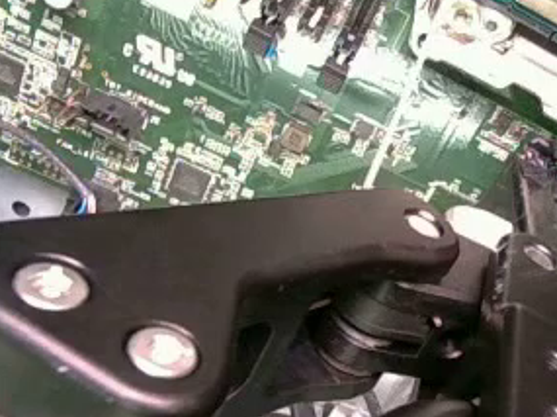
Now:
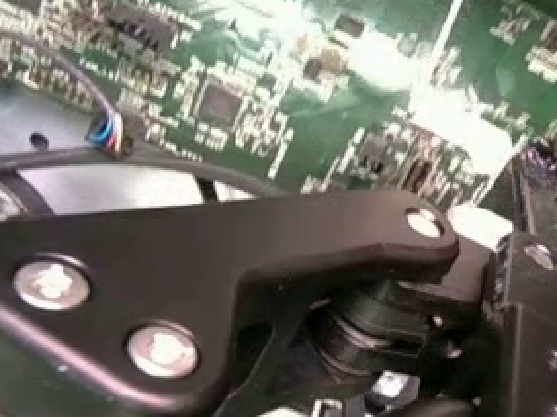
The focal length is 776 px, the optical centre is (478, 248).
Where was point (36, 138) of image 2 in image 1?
[17, 205]
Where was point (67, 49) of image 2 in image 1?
[44, 131]
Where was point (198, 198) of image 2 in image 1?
hidden
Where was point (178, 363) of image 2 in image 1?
on the gripper
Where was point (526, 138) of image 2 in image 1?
hidden
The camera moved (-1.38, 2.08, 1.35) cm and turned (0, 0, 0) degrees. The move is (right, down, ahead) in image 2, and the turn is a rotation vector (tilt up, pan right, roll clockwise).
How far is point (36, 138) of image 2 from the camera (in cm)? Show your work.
Same point in image 1: (17, 205)
Lens distortion: small
Corrected for the turn = (17, 205) rotated by (0, 0, 0) degrees = (17, 205)
Shift in y = 205 - 138 = 67 px
Pixels from centre = 205 - 248 = -43 px
Depth = (focal length · move down - pixels from centre · move ahead) / shift = (776 · 2.08 - (-43) · 1.35) / 67 = (1614.08 - (-58.05)) / 67 = 1672.13 / 67 = 25.0 cm
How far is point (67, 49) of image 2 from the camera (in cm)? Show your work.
Same point in image 1: (44, 131)
Lens distortion: small
Corrected for the turn = (44, 131) rotated by (0, 0, 0) degrees = (44, 131)
Shift in y = 131 - 49 = 82 px
Pixels from centre = 131 - 248 = -117 px
Depth = (focal length · move down - pixels from centre · move ahead) / shift = (776 · 2.08 - (-117) · 1.35) / 82 = (1614.08 - (-157.95)) / 82 = 1772.03 / 82 = 21.6 cm
